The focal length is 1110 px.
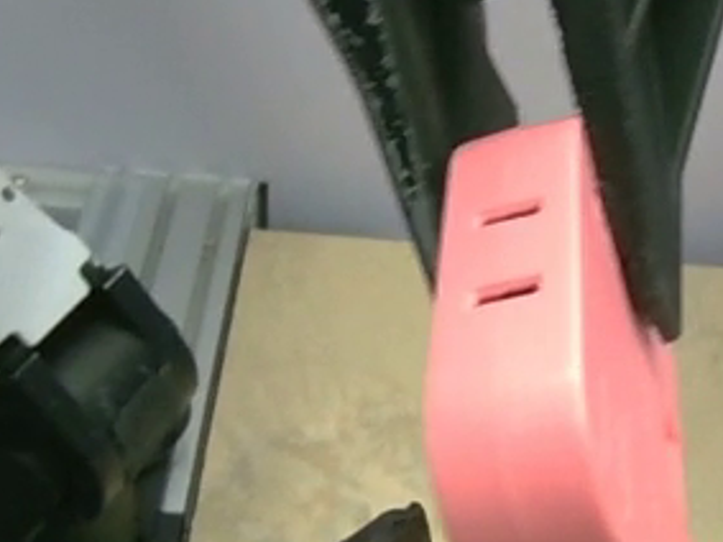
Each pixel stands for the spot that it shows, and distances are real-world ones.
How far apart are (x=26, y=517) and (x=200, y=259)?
27.3 centimetres

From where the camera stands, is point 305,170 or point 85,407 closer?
point 85,407

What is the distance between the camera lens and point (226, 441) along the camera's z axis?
0.599 m

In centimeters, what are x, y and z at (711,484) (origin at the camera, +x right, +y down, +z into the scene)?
(18.8, 11.6, 57.9)

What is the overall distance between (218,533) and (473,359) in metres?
0.463

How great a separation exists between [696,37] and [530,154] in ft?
0.177

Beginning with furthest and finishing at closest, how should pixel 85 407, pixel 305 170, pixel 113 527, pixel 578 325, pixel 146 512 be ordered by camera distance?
pixel 305 170
pixel 146 512
pixel 113 527
pixel 85 407
pixel 578 325

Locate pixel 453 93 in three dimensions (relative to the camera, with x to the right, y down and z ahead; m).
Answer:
(0.013, -0.025, 0.157)

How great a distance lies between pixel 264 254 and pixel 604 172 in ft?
1.915

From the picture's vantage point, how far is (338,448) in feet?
1.952

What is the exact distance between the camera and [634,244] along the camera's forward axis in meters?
0.139

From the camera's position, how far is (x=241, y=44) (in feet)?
2.292

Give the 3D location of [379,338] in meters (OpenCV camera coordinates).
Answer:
(0.012, 0.039, 0.659)

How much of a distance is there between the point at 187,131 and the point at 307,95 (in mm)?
79

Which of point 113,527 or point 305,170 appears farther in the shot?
point 305,170

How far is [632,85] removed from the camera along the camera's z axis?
0.139m

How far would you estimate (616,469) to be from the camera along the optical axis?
110mm

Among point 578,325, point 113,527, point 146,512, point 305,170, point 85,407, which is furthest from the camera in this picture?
point 305,170

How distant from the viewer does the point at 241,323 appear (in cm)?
66.6

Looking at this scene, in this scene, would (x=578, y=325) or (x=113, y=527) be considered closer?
(x=578, y=325)

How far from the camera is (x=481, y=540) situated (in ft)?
0.352

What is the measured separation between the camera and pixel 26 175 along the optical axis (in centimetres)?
75.9

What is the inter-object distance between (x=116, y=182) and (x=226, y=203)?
67 mm
